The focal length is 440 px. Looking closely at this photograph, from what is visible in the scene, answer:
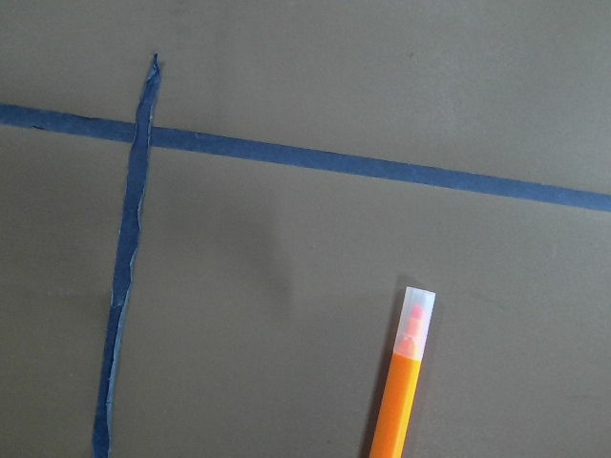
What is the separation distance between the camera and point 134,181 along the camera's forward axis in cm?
21.7

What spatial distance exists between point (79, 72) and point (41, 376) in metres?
0.146

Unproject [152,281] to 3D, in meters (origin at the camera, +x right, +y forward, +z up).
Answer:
(-0.075, 0.218, -0.025)

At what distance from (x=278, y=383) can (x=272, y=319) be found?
1.29 inches

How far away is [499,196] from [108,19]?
22.5 centimetres

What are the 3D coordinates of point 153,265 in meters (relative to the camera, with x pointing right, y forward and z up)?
(-0.075, 0.218, -0.017)

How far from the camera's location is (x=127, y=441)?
0.214 meters

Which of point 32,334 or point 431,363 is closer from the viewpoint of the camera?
point 32,334

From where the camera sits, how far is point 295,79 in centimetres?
23.2

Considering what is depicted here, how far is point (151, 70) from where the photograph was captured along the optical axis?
0.220 m

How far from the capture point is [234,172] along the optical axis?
8.88 inches

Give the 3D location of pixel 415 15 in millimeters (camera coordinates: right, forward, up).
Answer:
(60, 244, 119)

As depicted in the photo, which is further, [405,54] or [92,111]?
[405,54]

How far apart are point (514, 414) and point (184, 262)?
0.198 meters

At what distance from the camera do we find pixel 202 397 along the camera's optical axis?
8.66 inches

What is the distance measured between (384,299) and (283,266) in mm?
57

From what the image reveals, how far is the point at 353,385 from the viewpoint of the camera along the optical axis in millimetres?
233

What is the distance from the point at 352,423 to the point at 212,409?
7.3 cm

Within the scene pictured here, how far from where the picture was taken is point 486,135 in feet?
0.817

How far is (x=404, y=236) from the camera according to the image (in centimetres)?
24.0
